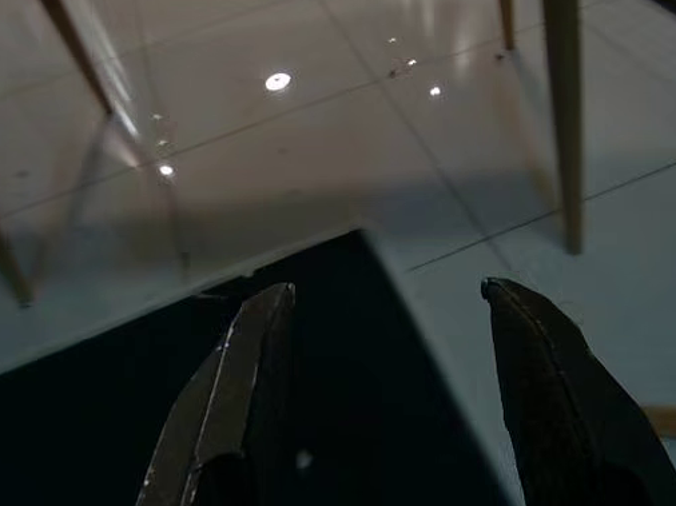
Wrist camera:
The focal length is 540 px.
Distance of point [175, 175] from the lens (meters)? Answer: 1.209
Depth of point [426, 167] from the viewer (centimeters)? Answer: 109.3
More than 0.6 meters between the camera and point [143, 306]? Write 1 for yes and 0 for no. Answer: 1
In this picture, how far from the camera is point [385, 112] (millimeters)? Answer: 1217
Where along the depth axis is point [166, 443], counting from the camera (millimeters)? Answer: 71
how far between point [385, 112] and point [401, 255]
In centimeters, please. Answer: 40.2
